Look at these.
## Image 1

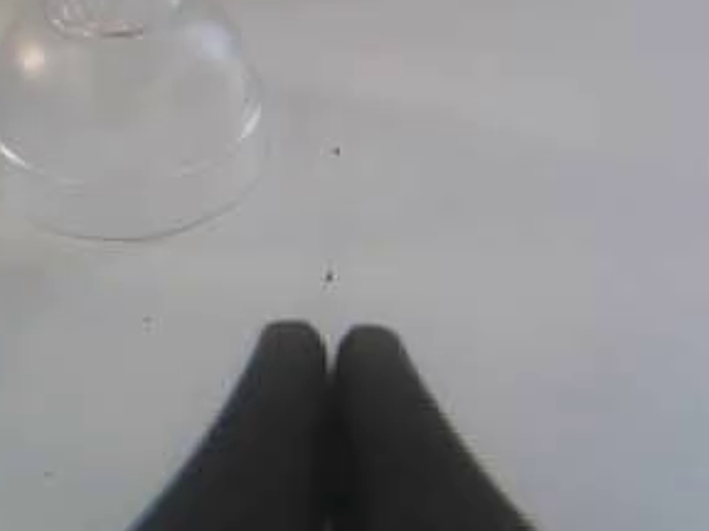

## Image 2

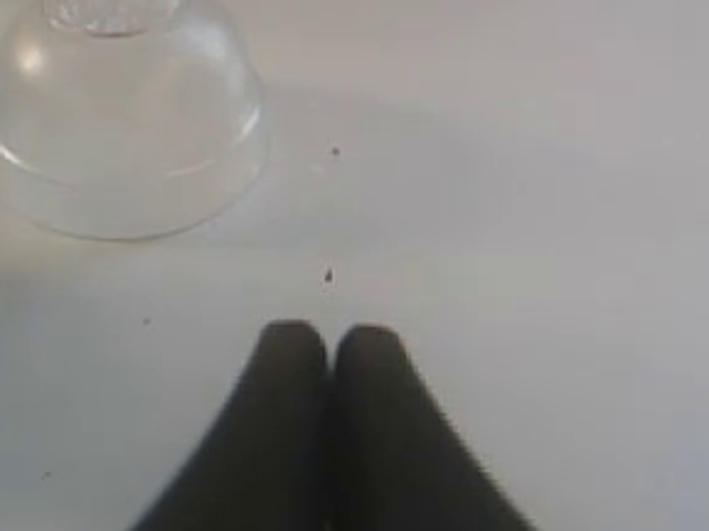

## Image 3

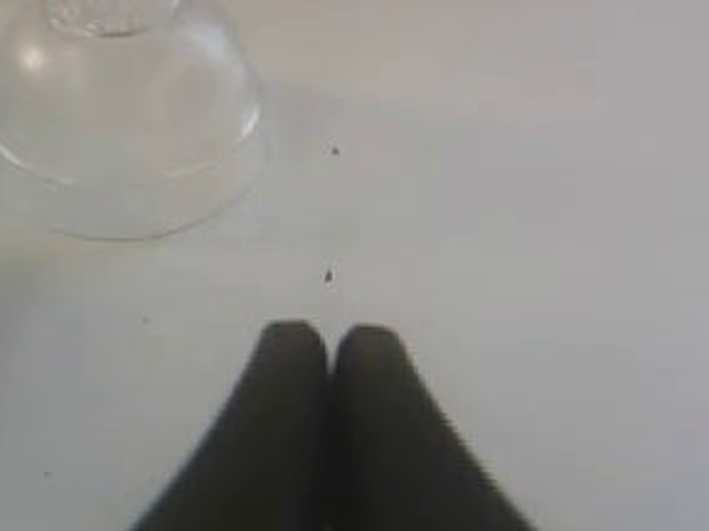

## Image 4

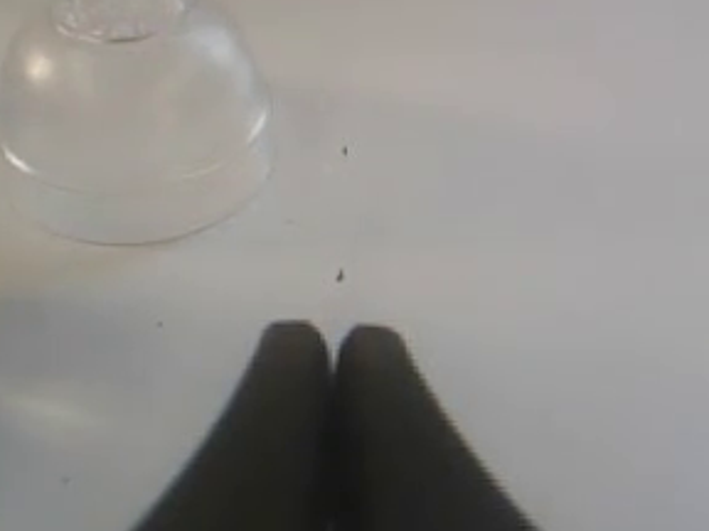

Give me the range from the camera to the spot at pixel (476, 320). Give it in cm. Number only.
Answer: 34.4
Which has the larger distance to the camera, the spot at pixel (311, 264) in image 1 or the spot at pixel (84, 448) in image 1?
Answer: spot at pixel (311, 264) in image 1
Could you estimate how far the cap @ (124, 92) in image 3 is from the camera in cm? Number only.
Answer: 34.0
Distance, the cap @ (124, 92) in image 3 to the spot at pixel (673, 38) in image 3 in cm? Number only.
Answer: 22.3
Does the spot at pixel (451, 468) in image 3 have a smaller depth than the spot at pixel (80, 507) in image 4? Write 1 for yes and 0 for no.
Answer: 1
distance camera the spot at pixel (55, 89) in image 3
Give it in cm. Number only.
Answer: 34.4
